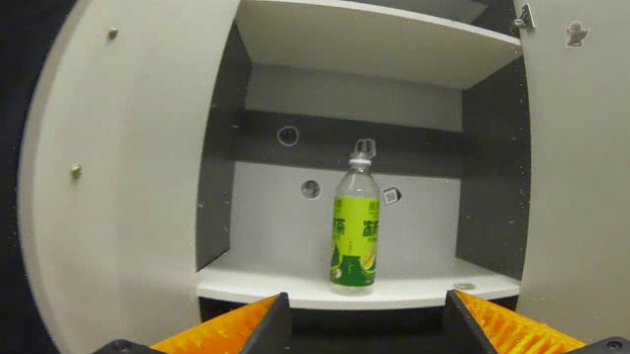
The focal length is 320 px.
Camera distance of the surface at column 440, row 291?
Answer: about 390 mm
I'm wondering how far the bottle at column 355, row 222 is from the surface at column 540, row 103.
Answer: about 325 mm
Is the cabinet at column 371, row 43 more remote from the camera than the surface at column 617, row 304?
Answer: yep
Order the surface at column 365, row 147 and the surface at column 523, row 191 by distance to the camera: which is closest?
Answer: the surface at column 523, row 191
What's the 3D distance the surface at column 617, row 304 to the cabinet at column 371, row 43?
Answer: about 545 mm
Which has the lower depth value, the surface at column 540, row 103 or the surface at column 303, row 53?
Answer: the surface at column 540, row 103
